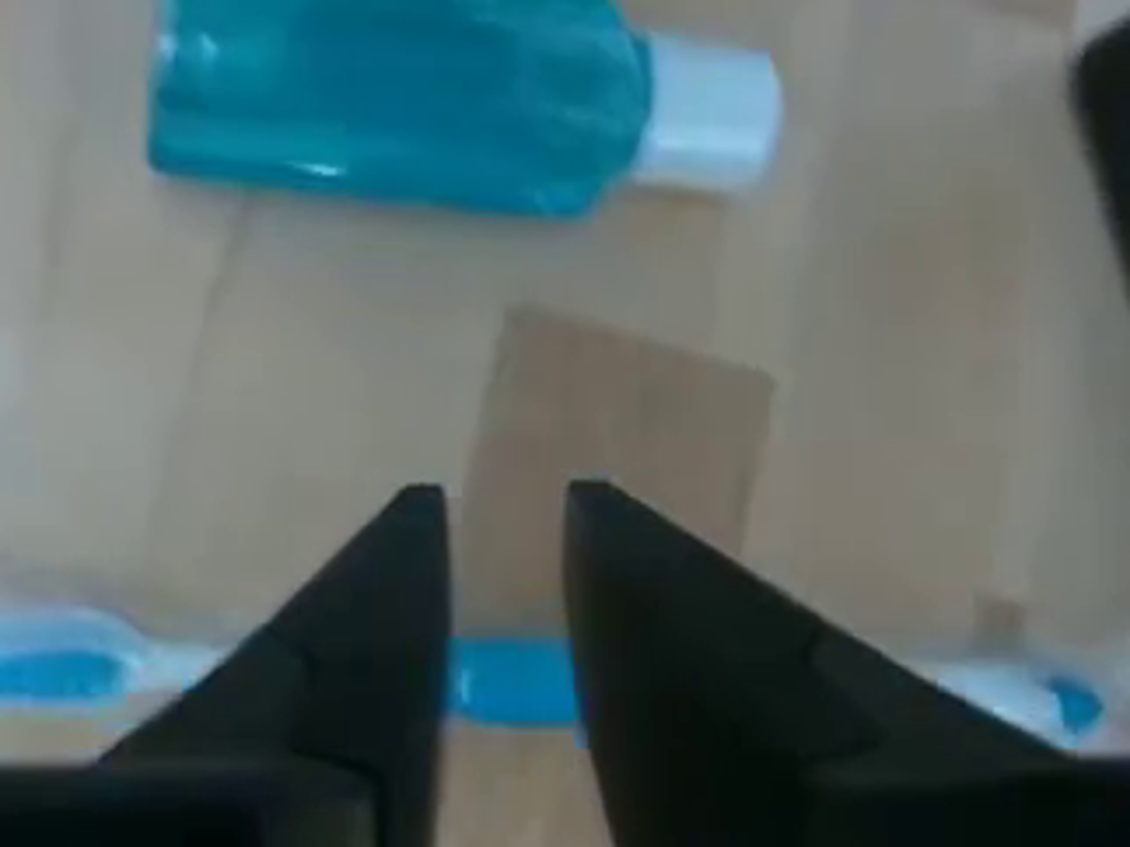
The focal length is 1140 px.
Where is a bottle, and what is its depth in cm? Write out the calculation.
Position in the image: (372, 75)
Edge pixels: (157, 49), (779, 126)
Size in pixels = sqrt((779 - 157)^2 + (126 - 49)^2) = 627 px
Actual size ≈ 9.0 cm
Depth = focal length * actual size / size in pixels = 1140 * 9.0 / 627 = 16.4 cm
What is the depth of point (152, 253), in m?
0.17
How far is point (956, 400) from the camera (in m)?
0.19
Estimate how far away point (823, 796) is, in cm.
5.5
